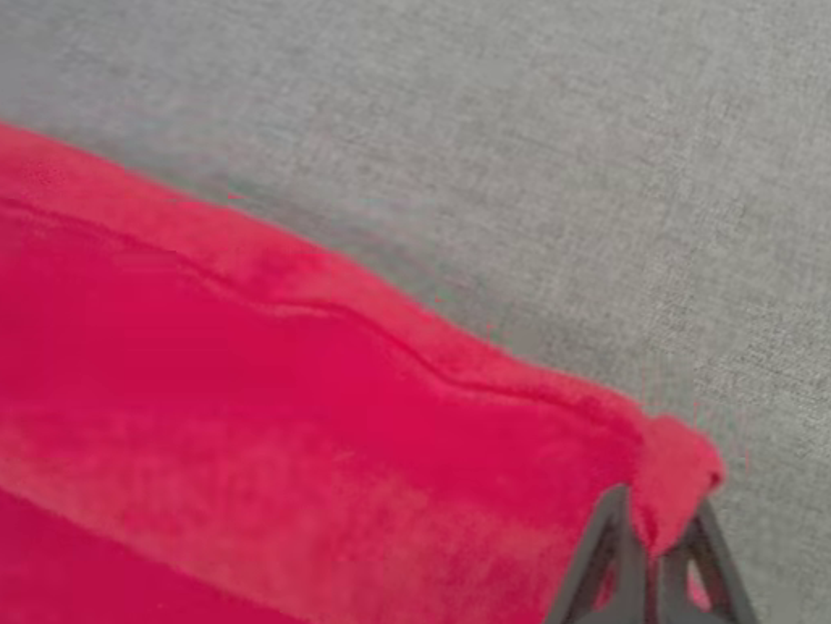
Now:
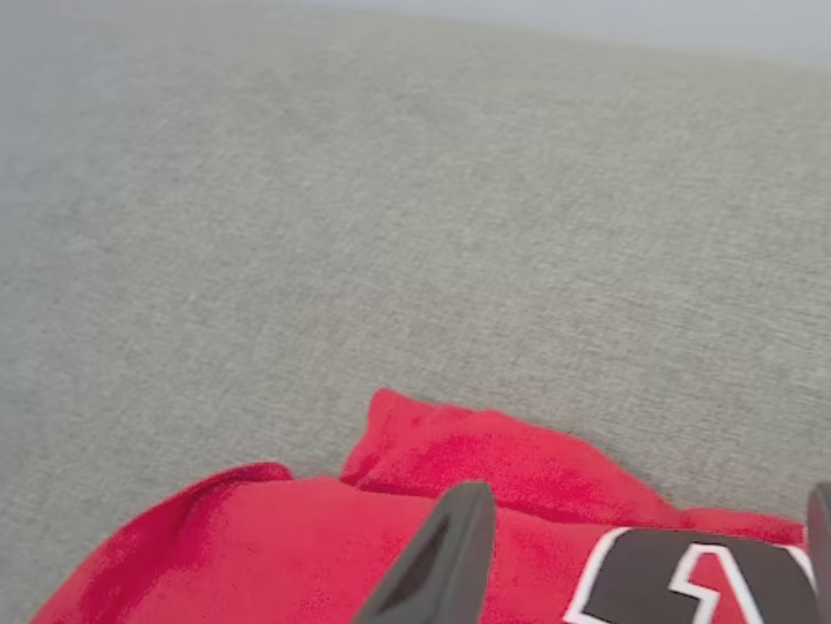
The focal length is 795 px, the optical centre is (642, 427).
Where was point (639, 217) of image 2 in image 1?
[161, 50]
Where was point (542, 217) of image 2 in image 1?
[20, 36]
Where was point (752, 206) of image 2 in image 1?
[323, 50]
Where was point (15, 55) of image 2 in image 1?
out of view
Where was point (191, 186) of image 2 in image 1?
out of view
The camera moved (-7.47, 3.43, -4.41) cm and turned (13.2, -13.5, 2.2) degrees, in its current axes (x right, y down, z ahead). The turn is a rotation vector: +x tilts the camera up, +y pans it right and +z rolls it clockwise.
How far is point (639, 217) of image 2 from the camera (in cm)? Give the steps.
Same point in image 1: (161, 50)
Lens distortion: small
Corrected for the turn = (161, 50) rotated by (-13.2, 13.5, -2.2) degrees = (404, 293)
Shift in x = 404 − 639 = -235 px
Pixels from centre = 404 − 642 = -238 px
Depth = (focal length × move right − pixels from centre × move ahead) ÷ shift = (795 × (-7.47) − (-238) × (-4.41)) ÷ (-235) = (-5938.65 − 1049.58) ÷ (-235) = -6988.23 ÷ (-235) = 29.7 cm
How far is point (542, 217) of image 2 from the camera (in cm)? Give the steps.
Same point in image 1: (20, 36)
Lens distortion: too large to triangulate
Depth by eye ≈ 29.7 cm
